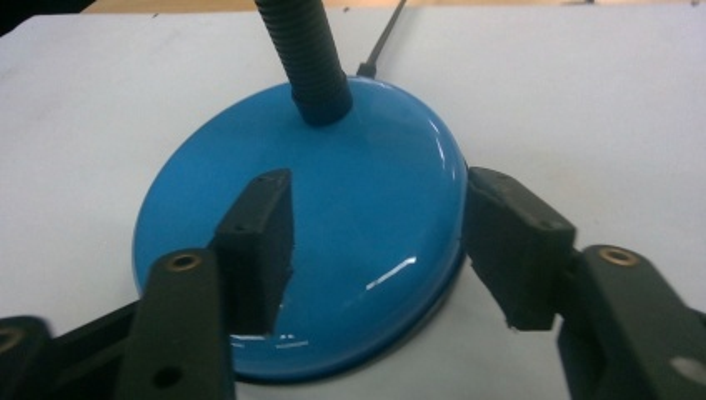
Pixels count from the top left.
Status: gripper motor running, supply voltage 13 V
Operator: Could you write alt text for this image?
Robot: Dark gripper fingers held open over a shiny blue round base with a ribbed neck.
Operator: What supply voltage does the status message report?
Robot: 13 V
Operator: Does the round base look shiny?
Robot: Yes, it looks glossy.
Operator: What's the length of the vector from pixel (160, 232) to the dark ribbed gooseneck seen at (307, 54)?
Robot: 9 centimetres
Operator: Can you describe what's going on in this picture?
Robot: A glossy blue round base with a dark ribbed neck rising from it sits on a pale surface, with a thin cable running away behind it. Two dark gripper fingers reach in from the lower left and lower right. A strip of tan shows along the top edge.
